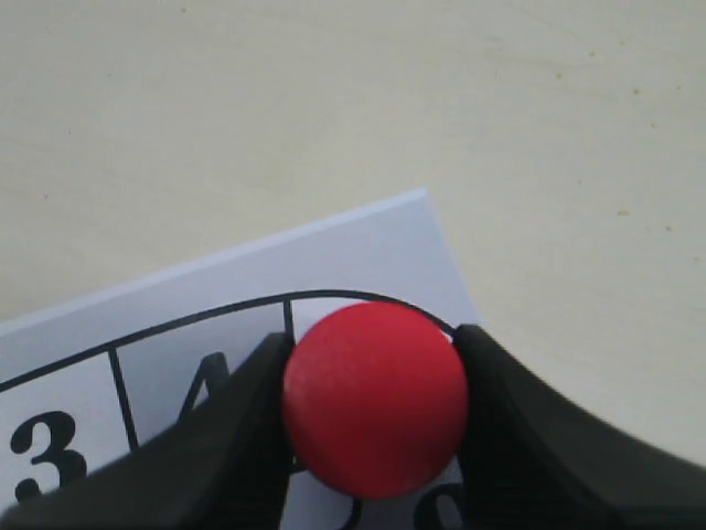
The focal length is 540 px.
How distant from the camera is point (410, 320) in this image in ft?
0.33

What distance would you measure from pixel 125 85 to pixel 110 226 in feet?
0.17

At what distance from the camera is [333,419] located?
0.09 metres

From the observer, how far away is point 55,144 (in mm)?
182

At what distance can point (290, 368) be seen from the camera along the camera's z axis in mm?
100

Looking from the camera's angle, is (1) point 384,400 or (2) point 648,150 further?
(2) point 648,150

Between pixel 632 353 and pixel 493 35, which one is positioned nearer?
pixel 632 353

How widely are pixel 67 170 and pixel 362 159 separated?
0.10 m

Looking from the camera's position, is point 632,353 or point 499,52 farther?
point 499,52

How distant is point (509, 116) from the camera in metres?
0.18

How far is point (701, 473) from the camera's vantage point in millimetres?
62

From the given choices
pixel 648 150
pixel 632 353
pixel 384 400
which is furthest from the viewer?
pixel 648 150

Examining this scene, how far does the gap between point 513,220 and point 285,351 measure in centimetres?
9.2

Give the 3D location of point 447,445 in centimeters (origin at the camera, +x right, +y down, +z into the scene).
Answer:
(1.7, 3.5, 9.5)

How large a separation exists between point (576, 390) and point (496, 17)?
129mm

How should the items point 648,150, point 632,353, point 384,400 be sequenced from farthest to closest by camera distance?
point 648,150 > point 632,353 > point 384,400

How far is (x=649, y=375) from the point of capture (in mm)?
150

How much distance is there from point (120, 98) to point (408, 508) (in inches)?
6.20

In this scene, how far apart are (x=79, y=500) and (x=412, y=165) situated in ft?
0.45

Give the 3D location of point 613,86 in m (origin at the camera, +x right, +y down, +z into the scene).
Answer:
(0.087, -0.052, 0.182)

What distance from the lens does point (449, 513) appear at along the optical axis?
0.459 feet

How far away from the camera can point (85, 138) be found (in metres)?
0.18

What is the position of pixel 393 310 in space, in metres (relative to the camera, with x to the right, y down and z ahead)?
(0.008, 0.013, 0.103)
